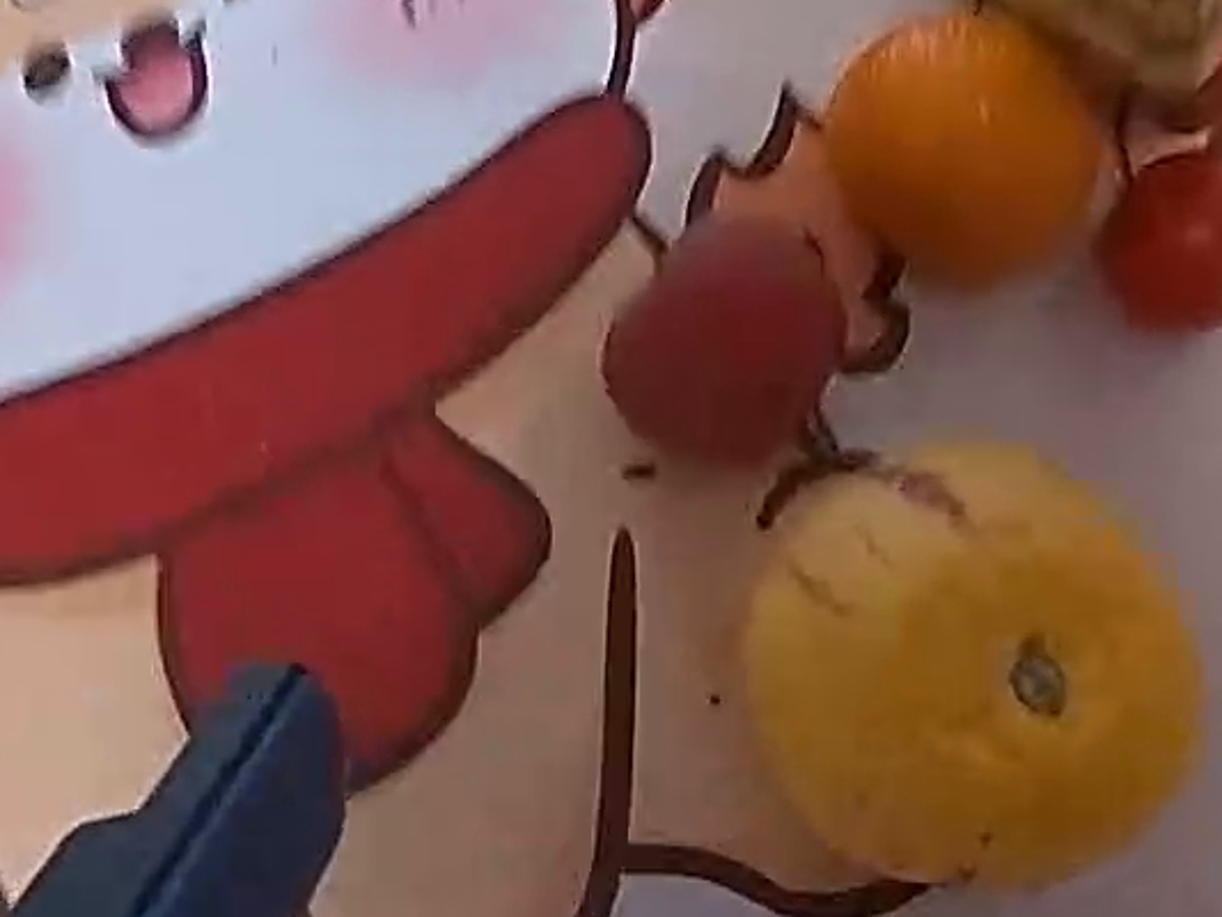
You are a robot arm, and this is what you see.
1. I'm curious, is the large yellow fruit at pixel <973, 663> wider than 3 centimetres? Reply YES or NO.
YES
2. Keeping the camera still, which direction would the large yellow fruit at pixel <973, 663> have to move to be centred left-to-right in the image? Answer left or right.
left
